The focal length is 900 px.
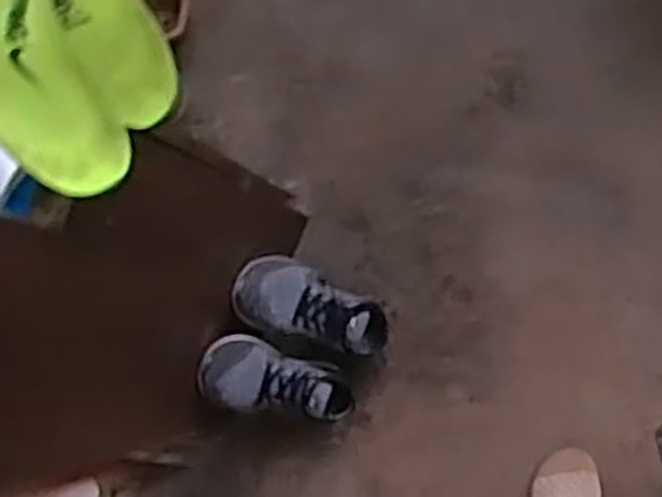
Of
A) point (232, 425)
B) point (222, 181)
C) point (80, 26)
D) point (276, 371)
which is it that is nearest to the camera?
point (80, 26)

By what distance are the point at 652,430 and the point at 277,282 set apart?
583 mm

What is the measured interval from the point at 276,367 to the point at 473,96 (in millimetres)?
525

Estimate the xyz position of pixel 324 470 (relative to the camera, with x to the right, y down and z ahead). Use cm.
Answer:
(-0.8, 33.1, 134.6)

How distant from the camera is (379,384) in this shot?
4.359 feet

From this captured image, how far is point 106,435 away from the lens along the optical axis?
3.610 feet

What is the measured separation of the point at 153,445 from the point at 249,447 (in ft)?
0.698

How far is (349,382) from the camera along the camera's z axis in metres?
1.320

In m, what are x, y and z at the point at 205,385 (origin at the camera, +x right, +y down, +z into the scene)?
(-0.159, 0.177, 1.180)

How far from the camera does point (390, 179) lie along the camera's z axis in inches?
55.07

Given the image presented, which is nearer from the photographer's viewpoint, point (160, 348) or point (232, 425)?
point (160, 348)

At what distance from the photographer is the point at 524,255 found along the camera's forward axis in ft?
4.407

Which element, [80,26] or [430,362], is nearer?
[80,26]

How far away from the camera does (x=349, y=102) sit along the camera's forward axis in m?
1.424

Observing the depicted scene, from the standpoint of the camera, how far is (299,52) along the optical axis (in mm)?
1432

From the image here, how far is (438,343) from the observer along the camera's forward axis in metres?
1.340

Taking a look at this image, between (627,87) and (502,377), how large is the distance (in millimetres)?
483

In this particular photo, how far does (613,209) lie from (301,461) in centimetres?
60.3

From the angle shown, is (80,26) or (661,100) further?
(661,100)

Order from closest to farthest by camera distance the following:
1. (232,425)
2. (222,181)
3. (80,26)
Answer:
(80,26), (222,181), (232,425)

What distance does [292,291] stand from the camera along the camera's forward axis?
1.218 metres

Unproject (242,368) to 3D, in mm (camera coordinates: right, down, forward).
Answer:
(-115, 158, 1200)

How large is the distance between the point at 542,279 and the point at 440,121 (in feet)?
0.967
